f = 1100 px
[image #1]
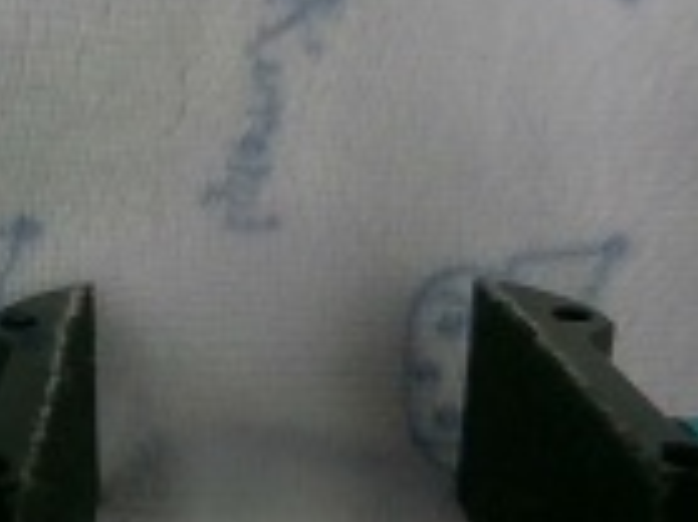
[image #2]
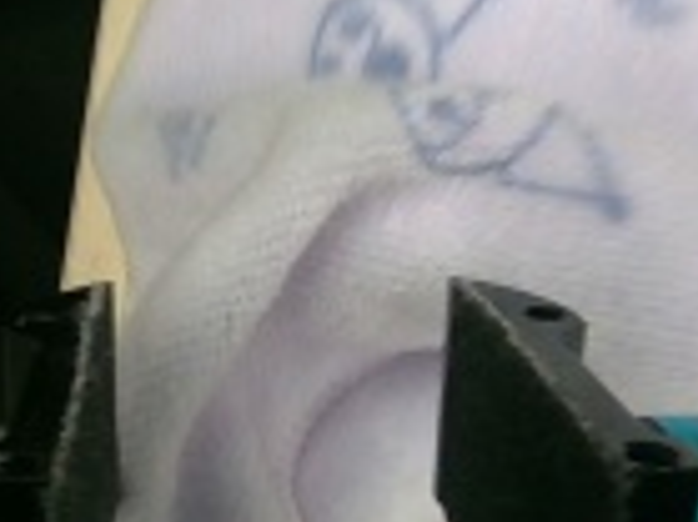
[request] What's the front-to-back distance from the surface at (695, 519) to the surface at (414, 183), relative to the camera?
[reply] 5.0 centimeters.
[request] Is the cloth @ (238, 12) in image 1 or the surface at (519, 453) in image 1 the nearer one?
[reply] The surface at (519, 453) in image 1.
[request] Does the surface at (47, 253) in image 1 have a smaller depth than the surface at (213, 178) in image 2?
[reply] Yes.
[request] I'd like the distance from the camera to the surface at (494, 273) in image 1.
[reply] 13.5 centimeters.
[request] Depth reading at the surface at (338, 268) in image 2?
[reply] 12.6 centimeters.
